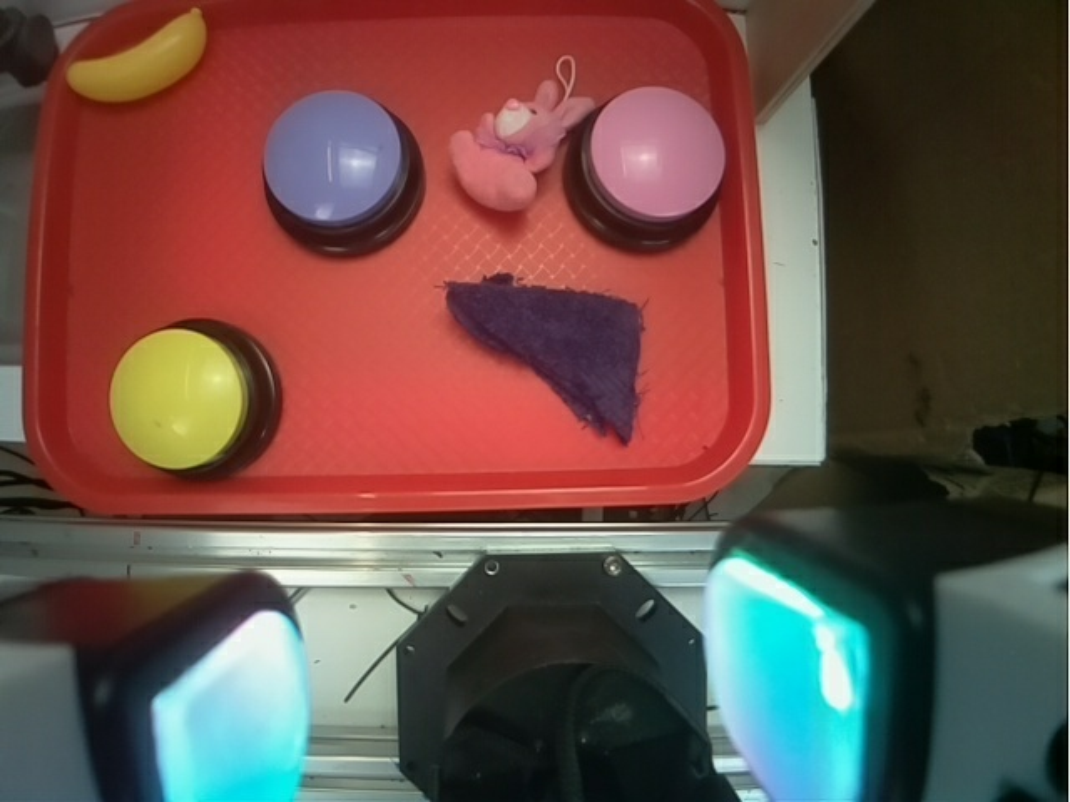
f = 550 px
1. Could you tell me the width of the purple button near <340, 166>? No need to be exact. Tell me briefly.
The purple button near <340, 166> is approximately 8 centimeters in width.
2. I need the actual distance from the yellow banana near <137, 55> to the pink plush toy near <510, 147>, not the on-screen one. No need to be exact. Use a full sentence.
The yellow banana near <137, 55> and the pink plush toy near <510, 147> sit about 22 centimeters from each other.
